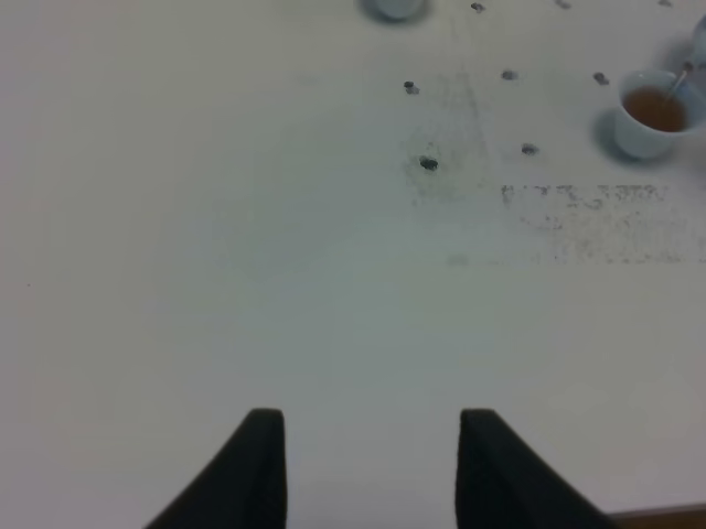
How much is the distance from pixel (684, 52) to pixel (575, 63)?
[A] 78 mm
[B] 36 mm
A

which of pixel (527, 380) and pixel (494, 203) does the camera see from farther away
[A] pixel (494, 203)
[B] pixel (527, 380)
A

please estimate depth for pixel (387, 218)
[A] 654 mm
[B] 367 mm
B

